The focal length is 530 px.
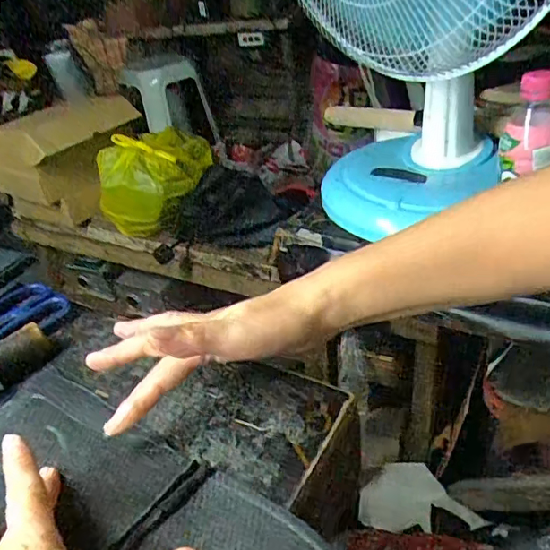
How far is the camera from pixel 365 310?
330 millimetres

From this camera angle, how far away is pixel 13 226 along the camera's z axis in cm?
143.4

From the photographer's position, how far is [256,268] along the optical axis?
1.047m

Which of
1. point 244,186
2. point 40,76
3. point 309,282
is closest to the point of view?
point 309,282

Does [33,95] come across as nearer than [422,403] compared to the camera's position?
No

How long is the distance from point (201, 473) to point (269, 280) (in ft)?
2.424

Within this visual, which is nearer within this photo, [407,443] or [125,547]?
[125,547]

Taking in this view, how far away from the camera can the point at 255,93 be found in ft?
8.448

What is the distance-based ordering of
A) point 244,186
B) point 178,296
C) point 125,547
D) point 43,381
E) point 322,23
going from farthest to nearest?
point 178,296 → point 244,186 → point 322,23 → point 43,381 → point 125,547

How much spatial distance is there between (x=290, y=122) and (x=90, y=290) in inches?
55.13

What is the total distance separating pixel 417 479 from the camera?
986 mm

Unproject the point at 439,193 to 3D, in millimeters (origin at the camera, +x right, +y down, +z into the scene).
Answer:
(205, -101, 656)

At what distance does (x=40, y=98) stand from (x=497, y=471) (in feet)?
7.886

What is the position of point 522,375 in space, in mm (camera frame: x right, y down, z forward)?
(395, 161, 839)

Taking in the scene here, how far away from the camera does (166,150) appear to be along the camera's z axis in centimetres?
115.1

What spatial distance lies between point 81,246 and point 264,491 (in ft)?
3.873

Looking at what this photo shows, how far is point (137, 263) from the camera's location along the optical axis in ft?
4.155

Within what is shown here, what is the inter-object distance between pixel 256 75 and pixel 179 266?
160.1cm

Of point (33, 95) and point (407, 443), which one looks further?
point (33, 95)

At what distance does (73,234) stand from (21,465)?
116.6 centimetres

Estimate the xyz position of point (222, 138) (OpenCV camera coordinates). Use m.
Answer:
(-0.225, -0.587, 2.258)

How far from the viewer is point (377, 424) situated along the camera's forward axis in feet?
3.993

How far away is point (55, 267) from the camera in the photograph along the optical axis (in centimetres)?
150.6
